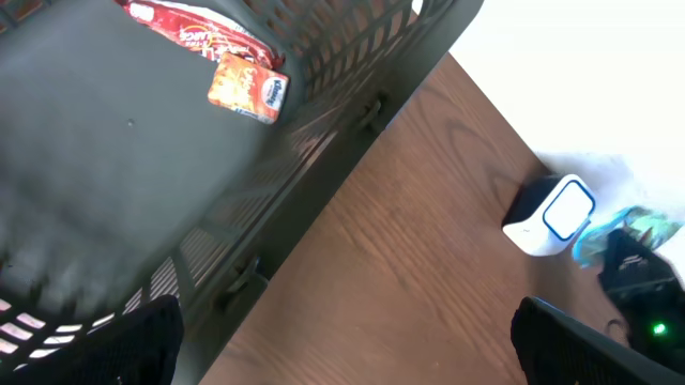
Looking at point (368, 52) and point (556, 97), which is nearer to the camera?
point (368, 52)

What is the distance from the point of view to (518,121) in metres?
0.603

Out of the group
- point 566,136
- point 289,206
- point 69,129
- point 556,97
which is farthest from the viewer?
point 566,136

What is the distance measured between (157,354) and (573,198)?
0.608m

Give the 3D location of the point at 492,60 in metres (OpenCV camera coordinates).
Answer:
(0.232, -0.208, 0.543)

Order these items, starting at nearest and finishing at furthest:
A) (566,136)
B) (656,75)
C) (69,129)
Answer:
(69,129) < (656,75) < (566,136)

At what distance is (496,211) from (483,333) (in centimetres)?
19.8

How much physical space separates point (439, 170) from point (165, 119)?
38.3 cm

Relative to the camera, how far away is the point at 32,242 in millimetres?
308

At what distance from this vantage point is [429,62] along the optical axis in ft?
0.616

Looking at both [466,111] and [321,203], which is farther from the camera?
[466,111]

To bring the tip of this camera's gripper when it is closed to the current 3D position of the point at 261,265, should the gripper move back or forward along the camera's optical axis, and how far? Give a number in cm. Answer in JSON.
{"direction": "forward", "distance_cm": 5.1}

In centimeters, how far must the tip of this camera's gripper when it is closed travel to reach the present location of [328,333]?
38.0

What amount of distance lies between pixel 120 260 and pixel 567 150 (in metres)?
0.666

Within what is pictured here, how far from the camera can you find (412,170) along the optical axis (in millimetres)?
523

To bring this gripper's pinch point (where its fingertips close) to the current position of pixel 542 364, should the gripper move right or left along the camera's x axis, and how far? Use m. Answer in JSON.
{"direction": "right", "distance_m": 0.048}

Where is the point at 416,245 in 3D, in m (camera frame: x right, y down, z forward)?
(0.105, 0.077, 0.512)

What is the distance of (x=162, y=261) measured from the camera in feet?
1.102

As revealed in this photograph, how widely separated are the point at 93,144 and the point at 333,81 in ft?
0.784

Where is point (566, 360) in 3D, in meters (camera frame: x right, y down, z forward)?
(0.048, 0.036, 0.074)

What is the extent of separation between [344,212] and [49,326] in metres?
0.321

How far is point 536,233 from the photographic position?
54.1cm

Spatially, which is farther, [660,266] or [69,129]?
[660,266]

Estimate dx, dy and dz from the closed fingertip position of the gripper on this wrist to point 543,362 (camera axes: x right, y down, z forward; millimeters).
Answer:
(48, 7, -13)

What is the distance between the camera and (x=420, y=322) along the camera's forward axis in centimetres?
50.2

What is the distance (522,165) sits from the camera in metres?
0.620

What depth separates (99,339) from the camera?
7.0 cm
